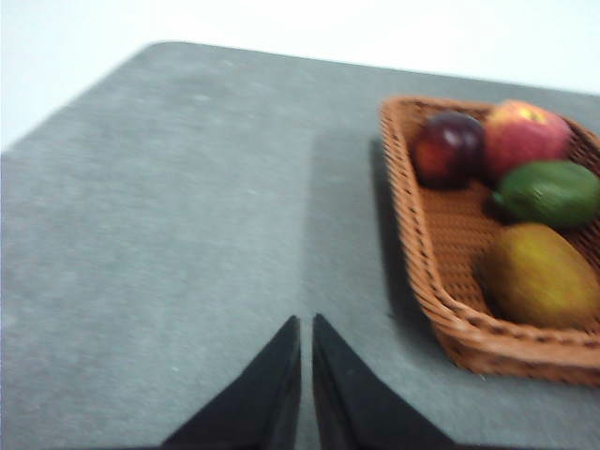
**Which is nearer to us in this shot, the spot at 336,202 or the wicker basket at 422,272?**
the wicker basket at 422,272

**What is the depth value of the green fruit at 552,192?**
31.5 centimeters

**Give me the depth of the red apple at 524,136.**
35.2 centimeters

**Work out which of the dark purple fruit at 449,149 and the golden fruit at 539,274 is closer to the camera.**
the golden fruit

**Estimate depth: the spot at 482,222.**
35.3 centimeters

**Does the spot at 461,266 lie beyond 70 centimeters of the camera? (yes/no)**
no

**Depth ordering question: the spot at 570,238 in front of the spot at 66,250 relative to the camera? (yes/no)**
no

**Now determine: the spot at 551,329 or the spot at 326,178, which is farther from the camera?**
the spot at 326,178

